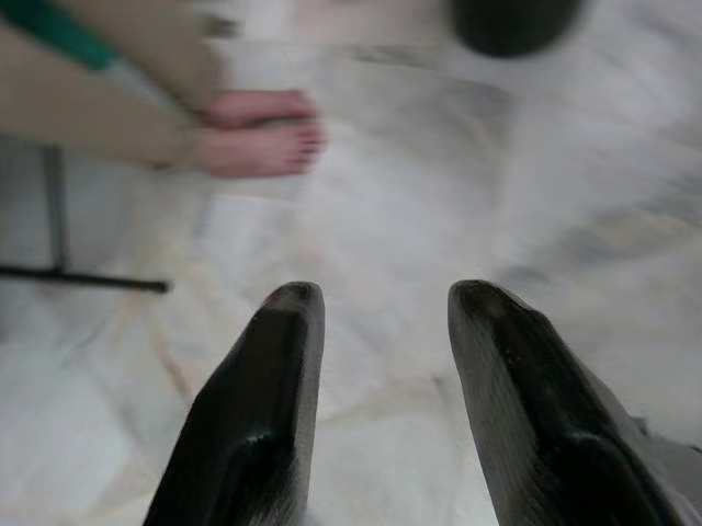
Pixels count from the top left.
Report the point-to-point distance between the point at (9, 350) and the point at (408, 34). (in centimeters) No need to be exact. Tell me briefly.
Best guess: 100 centimetres.
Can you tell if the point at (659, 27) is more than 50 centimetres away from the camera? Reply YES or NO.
YES
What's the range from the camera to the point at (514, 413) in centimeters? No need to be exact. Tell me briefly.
Looks like 6 centimetres.
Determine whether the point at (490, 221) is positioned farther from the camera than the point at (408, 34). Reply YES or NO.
NO
